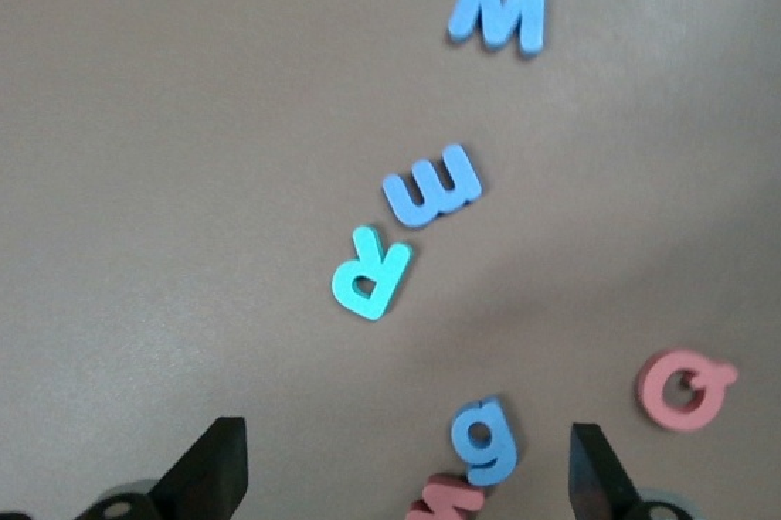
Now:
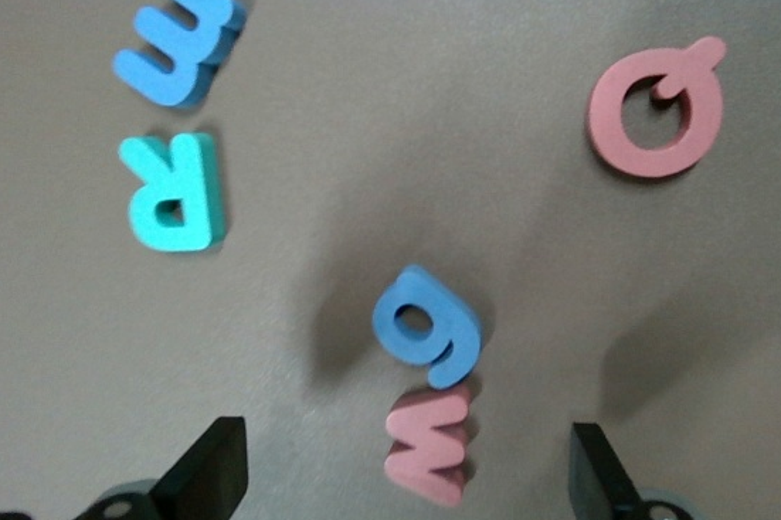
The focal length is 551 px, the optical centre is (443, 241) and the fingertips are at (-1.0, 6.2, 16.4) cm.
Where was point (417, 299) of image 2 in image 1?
[490, 422]
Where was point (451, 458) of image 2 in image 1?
out of view
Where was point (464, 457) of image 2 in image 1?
out of view
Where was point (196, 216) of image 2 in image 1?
[379, 297]
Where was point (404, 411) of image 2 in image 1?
[440, 487]
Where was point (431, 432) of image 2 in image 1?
[451, 509]
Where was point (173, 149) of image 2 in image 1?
[390, 250]
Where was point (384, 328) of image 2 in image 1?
[461, 430]
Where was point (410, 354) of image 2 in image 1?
[466, 453]
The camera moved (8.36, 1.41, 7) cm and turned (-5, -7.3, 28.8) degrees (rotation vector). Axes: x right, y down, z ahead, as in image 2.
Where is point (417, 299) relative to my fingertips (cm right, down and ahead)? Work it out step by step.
Match in image 1: (490, 422)
Lens distortion: small
With the camera's turn undone = (490, 422) rotated by (5, 7.3, -28.8) degrees = (628, 314)
Shift in x = 628 − 417 = 211 px
Pixels from centre = 628 − 443 = 185 px
Depth = (focal length × move right − pixels from centre × move ahead) / shift = (551 × 8.36 − 185 × 7) / 211 = (4606.36 − 1295) / 211 = 3311.36 / 211 = 15.7 cm
Right of the camera = (x − centre x) × depth / focal length = (417 − 443) × 15.7 / 551 = -0.7 cm
Down from the camera = (y − centre y) × depth / focal length = (299 − 241) × 15.7 / 551 = 1.7 cm
Offset = (right, down, depth) − fingertips = (-0.7, 1.7, 15.7) − (-1.0, 6.2, 16.4) = (0.3, -4.5, -0.7) cm
Between the fingers? no
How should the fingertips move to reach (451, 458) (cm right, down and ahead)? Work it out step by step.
Match in image 1: out of view, so can't triangulate
Depth ≈ 16.1 cm
Right of the camera = (x − centre x) × depth / focal length = (451 − 443) × 16.1 / 551 = 0.2 cm
Down from the camera = (y − centre y) × depth / focal length = (458 − 241) × 16.1 / 551 = 6.3 cm
Offset = (right, down, depth) − fingertips = (0.2, 6.3, 16.1) − (-1.0, 6.2, 16.4) = (1.2, 0.1, -0.3) cm
Between the fingers? yes
